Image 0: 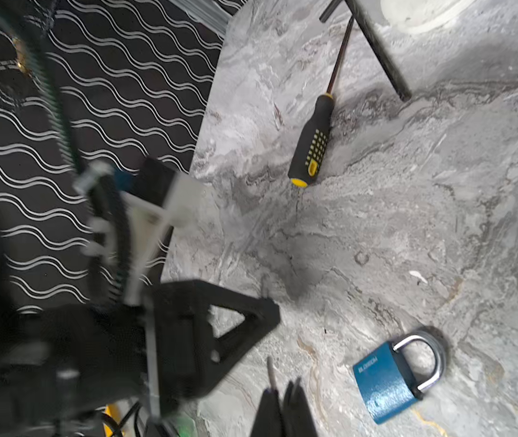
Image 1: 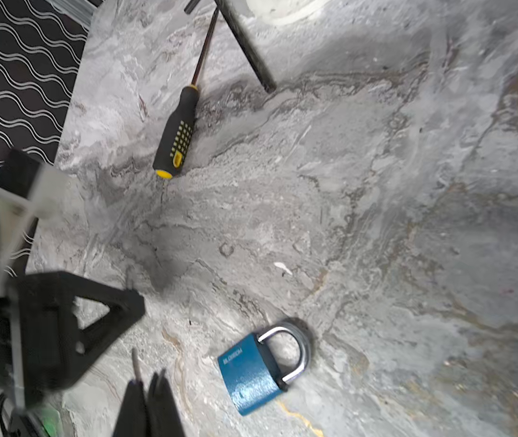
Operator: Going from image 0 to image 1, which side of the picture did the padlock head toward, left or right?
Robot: Left.
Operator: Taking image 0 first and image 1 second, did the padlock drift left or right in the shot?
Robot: Left.
